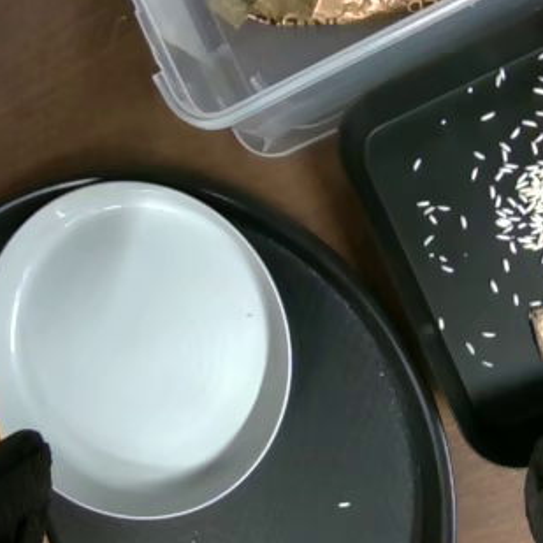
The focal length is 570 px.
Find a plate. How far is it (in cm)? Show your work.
Position in the image: (136, 334)
Opposite edges: (21, 227), (251, 471)
Apparent size = sqrt((251 - 21)**2 + (471 - 227)**2) = 335 px
Actual size ~ 19.1 cm
Distance = focal length * actual size / apparent size = 570 * 19.1 / 335 = 32.5 cm
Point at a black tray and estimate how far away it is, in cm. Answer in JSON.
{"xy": [357, 450], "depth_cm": 30.6}
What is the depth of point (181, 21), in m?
0.275
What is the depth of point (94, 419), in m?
0.338
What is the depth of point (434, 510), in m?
0.293
